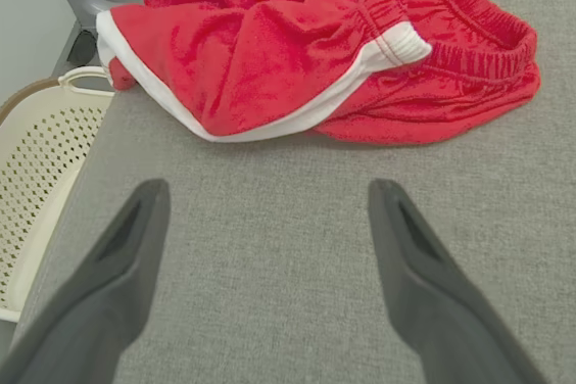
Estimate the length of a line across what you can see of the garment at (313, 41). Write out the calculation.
Actual span: about 27.1 cm
Edges: (99, 56), (529, 26)
Apparent span = sqrt((529 - 99)^2 + (56 - 26)^2) = 431 px
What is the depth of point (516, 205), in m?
0.24
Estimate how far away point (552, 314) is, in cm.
21.7
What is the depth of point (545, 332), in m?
0.21
